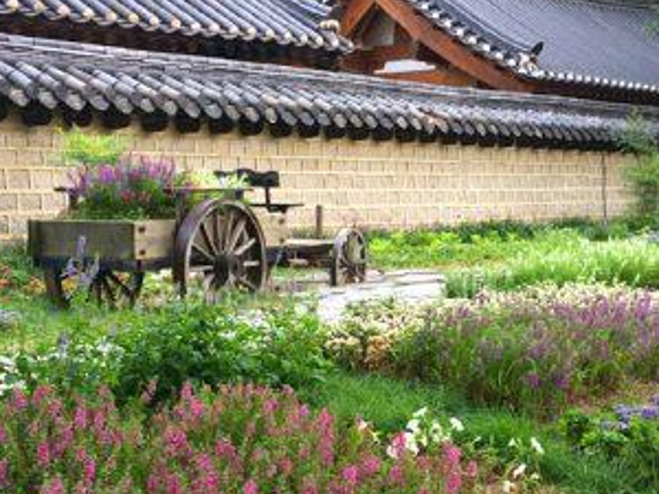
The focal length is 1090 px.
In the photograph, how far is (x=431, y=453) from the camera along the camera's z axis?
4175 millimetres

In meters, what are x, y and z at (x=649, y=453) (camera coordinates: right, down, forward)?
(1.29, 0.83, 4.29)

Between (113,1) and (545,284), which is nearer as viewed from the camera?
(545,284)

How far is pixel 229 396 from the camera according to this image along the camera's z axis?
4.18 m

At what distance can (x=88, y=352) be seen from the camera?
4832mm

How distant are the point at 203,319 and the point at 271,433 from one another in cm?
143

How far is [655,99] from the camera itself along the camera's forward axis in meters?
23.9

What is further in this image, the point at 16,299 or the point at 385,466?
the point at 16,299

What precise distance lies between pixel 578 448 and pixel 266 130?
34.8 ft

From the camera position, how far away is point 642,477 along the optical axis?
4.21m

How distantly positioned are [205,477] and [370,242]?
40.0 feet

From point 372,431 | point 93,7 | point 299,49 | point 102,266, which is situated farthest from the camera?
point 299,49

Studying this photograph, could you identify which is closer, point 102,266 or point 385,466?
point 385,466

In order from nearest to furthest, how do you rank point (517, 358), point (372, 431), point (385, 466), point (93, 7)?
point (385, 466), point (372, 431), point (517, 358), point (93, 7)

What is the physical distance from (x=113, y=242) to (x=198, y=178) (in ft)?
4.89

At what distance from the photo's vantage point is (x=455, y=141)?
17.5 m

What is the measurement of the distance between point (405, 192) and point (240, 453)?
13512 millimetres

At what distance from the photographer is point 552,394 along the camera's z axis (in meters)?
5.20

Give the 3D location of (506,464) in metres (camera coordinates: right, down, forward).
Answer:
(0.71, 0.88, 4.32)

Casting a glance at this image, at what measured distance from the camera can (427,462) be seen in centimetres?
380

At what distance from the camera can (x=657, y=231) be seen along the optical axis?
18377 millimetres

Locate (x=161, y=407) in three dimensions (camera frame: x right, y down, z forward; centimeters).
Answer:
(-66, 64, 437)

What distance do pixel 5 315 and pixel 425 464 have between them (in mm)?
4849
